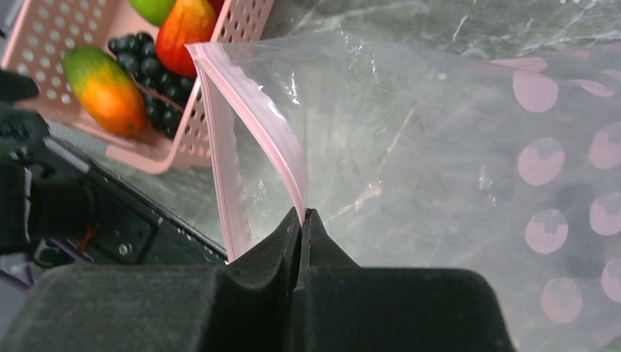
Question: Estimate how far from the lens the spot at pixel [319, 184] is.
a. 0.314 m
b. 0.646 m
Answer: a.

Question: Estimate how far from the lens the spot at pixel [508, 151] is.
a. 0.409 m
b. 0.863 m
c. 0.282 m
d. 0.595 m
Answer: c.

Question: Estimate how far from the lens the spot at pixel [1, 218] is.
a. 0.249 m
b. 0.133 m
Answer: a.

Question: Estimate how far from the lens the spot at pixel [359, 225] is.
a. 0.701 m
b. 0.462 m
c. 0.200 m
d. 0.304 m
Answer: d.

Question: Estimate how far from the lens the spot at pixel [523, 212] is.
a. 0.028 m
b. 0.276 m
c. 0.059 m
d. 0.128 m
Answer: b.

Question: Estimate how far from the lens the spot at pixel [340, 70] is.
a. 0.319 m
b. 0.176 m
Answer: a.

